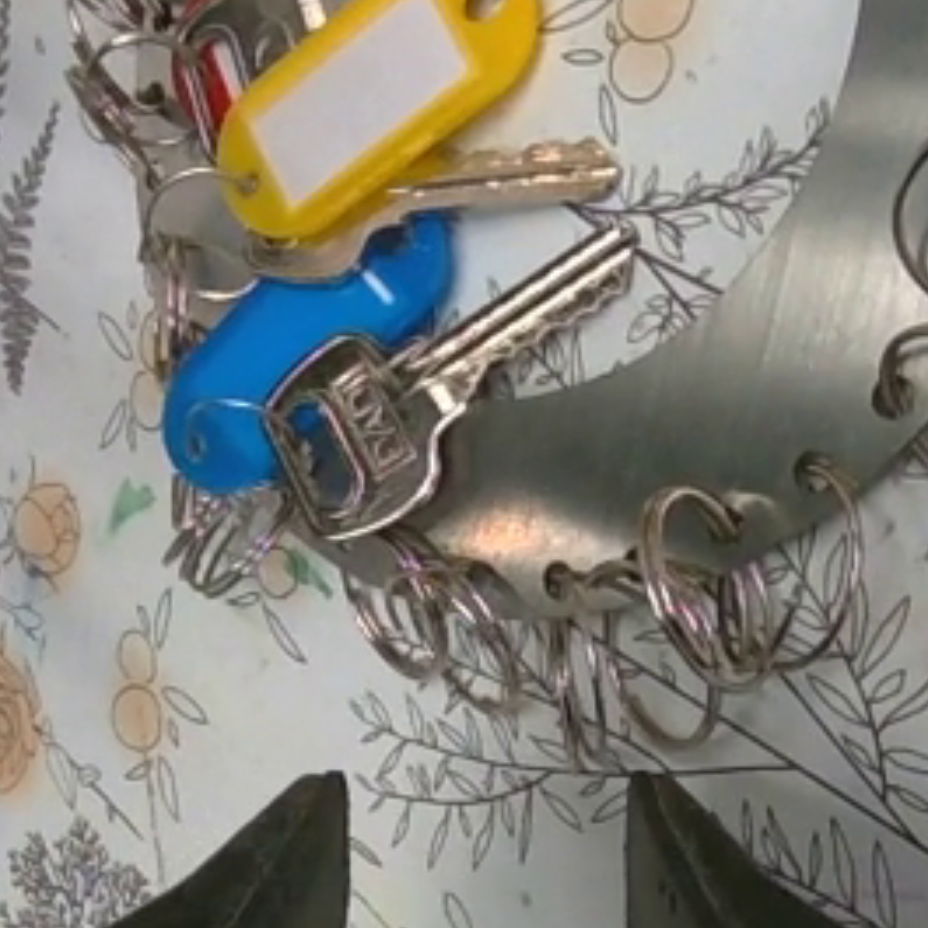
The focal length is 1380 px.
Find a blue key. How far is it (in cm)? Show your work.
Pixel: (390, 299)
Opposite edges: (177, 468), (430, 215)
Size in the image = √((430 − 177)² + (468 − 215)²) = 358 px
Real size ≈ 4.8 cm
Distance from the camera = focal length × real size / size in the image = 1380 × 4.8 / 358 = 18.5 cm
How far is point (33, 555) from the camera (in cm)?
24.1
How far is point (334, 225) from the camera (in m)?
0.178
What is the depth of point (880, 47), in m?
0.142
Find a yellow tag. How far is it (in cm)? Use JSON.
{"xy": [442, 33], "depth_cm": 16.9}
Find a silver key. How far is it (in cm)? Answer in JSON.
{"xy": [390, 411], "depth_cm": 17.2}
